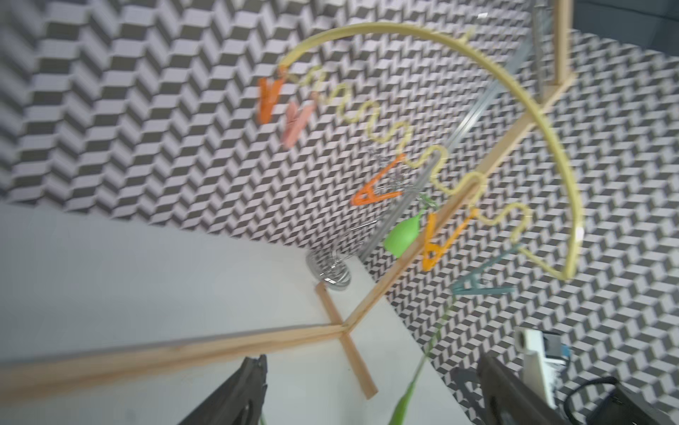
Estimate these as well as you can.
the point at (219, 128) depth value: 17 inches.
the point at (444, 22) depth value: 20 inches.
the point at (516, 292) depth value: 26 inches.
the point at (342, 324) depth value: 21 inches.
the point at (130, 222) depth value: 17 inches.
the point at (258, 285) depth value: 20 inches.
